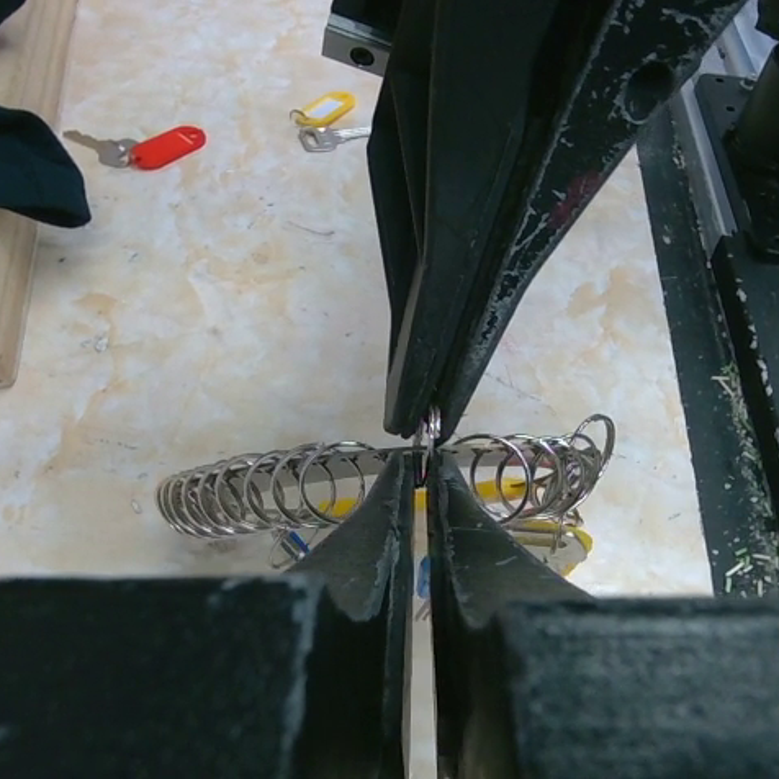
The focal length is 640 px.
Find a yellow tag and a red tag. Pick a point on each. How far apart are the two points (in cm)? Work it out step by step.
Yellow tag: pixel (333, 107), depth ≈ 41.0 cm
Red tag: pixel (179, 141), depth ≈ 37.6 cm
Offset in the image plane ≈ 9.3 cm
Depth offset = 41.0 - 37.6 = 3.4 cm
Total distance = √(offset in the image plane² + depth offset²) = √(9.3² + 3.4²) = 9.9 cm
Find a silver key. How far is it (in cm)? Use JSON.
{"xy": [324, 139], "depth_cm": 39.2}
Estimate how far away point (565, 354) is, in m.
0.303
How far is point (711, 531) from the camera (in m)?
0.270
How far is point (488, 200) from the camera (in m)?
0.114
